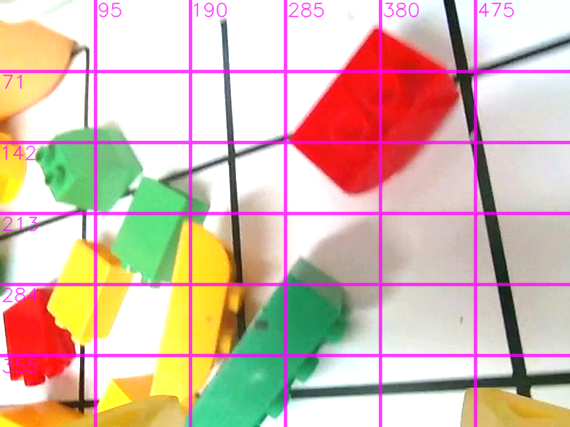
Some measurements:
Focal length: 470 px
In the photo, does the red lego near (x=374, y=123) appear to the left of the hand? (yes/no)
no

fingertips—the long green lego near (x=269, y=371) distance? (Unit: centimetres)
approximately 5.3 centimetres

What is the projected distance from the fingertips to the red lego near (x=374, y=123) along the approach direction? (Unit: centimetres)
approximately 8.1 centimetres

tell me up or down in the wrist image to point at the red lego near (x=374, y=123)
up

